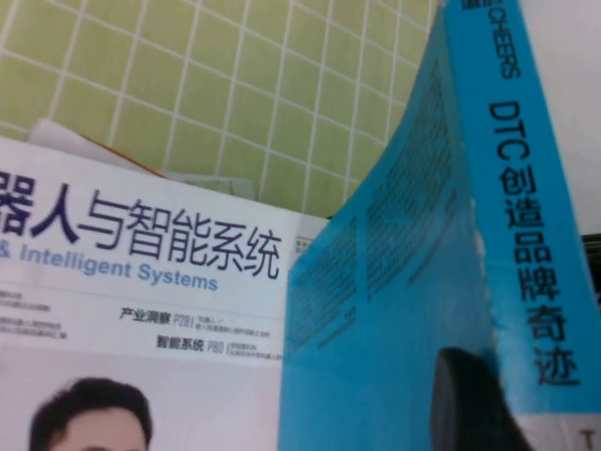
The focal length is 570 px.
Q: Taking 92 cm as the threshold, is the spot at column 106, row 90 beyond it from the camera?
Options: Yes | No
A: No
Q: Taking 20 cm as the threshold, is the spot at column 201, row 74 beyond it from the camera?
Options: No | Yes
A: Yes
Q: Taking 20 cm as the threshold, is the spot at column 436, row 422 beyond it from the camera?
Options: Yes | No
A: No
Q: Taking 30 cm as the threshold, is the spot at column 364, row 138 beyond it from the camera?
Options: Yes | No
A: Yes
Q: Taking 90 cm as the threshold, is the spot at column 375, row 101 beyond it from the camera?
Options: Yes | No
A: No
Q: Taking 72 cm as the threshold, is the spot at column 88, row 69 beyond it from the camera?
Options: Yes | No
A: No
